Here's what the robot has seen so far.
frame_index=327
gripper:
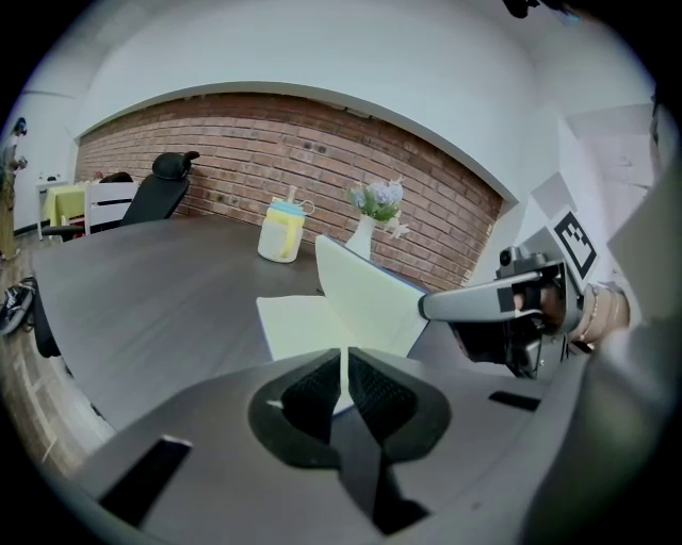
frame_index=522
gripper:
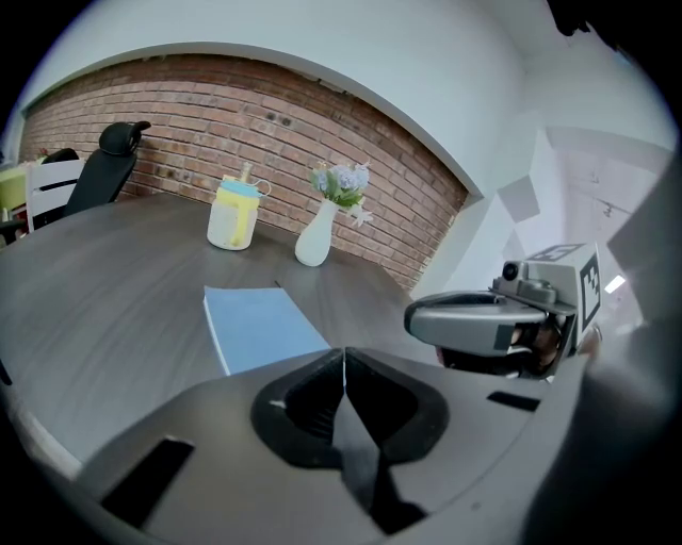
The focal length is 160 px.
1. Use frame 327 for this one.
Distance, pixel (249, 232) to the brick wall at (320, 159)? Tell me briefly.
roughly 18.2 inches
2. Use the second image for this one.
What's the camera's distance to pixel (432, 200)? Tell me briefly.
About 31.5 inches from the camera.
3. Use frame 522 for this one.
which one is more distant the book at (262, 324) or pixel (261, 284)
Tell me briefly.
That would be pixel (261, 284).
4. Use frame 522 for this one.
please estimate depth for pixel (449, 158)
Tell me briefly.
Around 23.5 inches.
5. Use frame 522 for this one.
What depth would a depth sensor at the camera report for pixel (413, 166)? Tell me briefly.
It's 27.4 inches away.
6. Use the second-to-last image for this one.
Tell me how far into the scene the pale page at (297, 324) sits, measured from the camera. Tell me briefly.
It's about 9.3 inches away.
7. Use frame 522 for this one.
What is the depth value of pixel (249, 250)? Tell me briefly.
Roughly 16.0 inches from the viewpoint.
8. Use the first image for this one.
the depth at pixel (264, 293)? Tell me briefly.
It's roughly 11.4 inches from the lens.
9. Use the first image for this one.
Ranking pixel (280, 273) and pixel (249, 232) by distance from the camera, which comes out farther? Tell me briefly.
Pixel (249, 232) is deeper.
